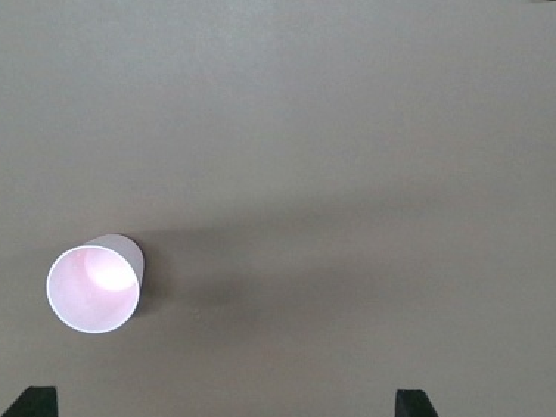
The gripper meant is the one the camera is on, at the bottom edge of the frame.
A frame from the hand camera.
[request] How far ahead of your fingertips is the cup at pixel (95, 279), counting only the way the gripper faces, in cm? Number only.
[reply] 37.3
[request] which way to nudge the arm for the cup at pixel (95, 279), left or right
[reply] left
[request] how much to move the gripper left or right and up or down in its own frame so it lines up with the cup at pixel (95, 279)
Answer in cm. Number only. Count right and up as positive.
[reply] -15.2, -5.9
